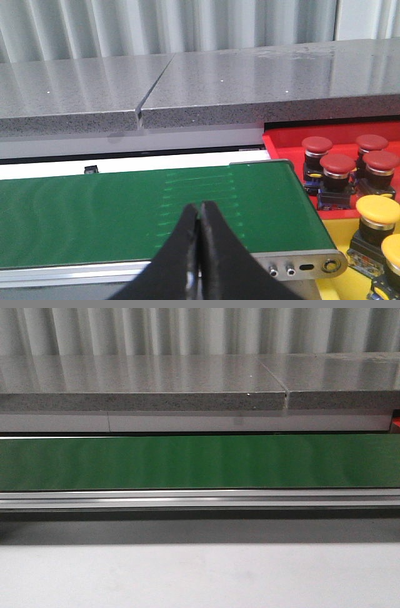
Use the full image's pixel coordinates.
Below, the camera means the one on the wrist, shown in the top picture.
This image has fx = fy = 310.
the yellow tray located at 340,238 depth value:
34 centimeters
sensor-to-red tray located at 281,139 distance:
56 centimeters
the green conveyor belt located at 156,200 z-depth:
33 centimeters
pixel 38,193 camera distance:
36 centimeters
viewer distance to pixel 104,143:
58 centimeters
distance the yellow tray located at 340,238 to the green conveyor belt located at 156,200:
21 centimeters
